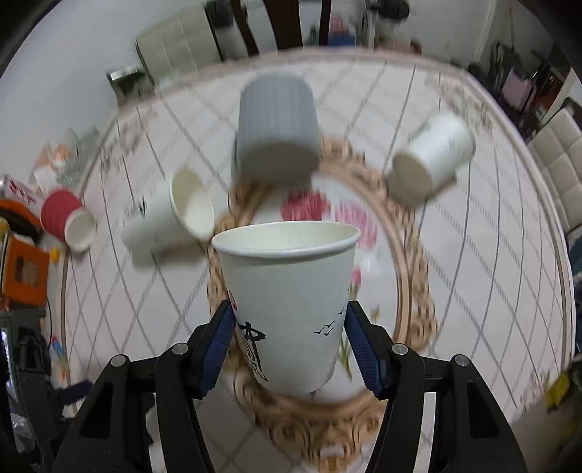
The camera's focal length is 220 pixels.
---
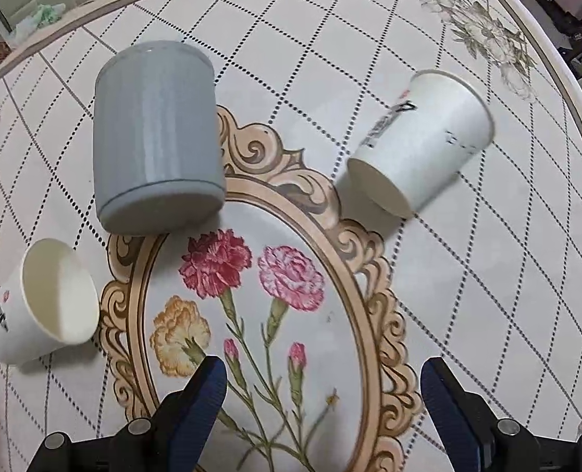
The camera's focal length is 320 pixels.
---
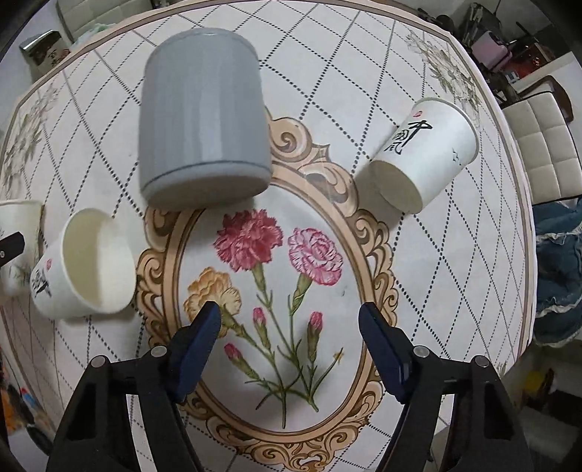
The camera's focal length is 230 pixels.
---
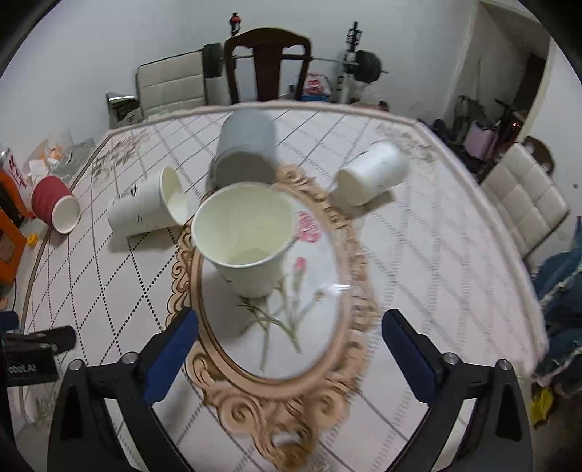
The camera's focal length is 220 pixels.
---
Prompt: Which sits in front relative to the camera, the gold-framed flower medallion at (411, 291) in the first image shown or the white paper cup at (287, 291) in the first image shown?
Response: white paper cup

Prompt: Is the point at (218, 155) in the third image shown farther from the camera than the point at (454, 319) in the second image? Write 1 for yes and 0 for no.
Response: 0

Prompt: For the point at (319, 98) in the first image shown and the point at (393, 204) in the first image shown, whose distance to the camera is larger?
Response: point at (319, 98) in the first image shown

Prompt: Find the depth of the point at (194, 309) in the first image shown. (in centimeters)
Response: 18.7

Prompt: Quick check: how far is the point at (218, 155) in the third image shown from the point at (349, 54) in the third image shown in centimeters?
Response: 22.6

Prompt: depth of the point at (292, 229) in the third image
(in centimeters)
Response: 17.3

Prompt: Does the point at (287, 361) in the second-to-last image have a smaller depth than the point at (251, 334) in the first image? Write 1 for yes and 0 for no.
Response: 0

